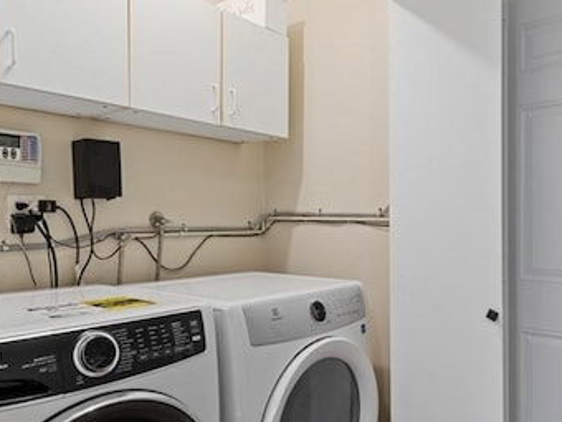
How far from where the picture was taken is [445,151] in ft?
5.64

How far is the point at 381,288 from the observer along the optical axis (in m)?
2.07

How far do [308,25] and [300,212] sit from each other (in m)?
0.86

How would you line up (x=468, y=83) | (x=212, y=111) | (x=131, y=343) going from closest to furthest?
(x=131, y=343)
(x=468, y=83)
(x=212, y=111)

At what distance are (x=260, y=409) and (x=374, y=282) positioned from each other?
0.86 m

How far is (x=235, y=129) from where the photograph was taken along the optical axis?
2113 millimetres

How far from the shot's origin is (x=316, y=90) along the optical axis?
91.2 inches

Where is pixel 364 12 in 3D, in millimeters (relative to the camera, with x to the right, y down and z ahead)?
(366, -846, 2160)

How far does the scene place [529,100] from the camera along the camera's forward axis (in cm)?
174

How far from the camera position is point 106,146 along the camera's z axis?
1.90 meters

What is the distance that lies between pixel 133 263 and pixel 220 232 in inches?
17.1

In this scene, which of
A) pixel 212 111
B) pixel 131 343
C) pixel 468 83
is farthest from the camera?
pixel 212 111

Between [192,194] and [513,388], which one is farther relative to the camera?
[192,194]

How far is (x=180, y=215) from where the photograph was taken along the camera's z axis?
86.7 inches

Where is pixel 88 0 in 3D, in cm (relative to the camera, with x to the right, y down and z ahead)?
(-59, -65, 166)

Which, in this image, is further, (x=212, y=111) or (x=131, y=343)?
(x=212, y=111)

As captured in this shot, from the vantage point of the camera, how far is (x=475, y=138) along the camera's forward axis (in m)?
1.64

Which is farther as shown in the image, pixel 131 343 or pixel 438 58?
pixel 438 58

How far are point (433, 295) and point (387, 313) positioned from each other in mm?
343

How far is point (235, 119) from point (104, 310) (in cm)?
101

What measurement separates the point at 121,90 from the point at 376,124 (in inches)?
39.2

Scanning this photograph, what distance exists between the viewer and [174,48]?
1871 millimetres

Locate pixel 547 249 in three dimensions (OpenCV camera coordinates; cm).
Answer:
(95, 13, 168)
